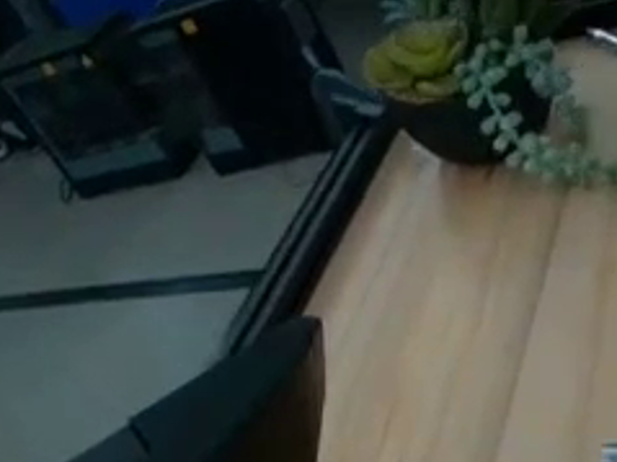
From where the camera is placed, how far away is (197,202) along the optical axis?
2.65 metres

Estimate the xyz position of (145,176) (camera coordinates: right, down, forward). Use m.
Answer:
(-0.537, -0.185, 2.913)

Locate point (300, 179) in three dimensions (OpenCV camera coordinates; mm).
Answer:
(-16, -151, 2453)

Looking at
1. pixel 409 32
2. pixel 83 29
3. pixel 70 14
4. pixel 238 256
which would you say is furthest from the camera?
pixel 70 14

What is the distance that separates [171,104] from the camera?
275.6cm

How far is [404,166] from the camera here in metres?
0.51

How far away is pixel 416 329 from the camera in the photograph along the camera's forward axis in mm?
391

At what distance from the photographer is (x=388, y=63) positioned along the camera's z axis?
456 millimetres

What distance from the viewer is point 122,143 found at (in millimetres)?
2891

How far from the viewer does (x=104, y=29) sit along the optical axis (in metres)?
2.67

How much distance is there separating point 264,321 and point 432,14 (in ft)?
0.60

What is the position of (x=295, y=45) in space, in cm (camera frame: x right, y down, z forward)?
(-3.1, -51.6, 233.3)

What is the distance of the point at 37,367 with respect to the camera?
2.30 m

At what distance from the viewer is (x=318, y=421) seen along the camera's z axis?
10.3cm

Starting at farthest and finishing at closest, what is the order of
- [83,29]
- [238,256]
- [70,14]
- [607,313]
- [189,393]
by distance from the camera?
[70,14], [83,29], [238,256], [607,313], [189,393]

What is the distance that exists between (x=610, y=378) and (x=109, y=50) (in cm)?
253.5

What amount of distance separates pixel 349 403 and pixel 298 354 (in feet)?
0.94

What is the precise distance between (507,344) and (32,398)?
2035mm

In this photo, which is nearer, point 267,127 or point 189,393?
point 189,393

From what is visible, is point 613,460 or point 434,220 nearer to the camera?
point 613,460

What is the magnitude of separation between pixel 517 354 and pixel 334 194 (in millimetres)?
179

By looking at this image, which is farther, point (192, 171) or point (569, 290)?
point (192, 171)

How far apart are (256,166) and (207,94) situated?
269 millimetres
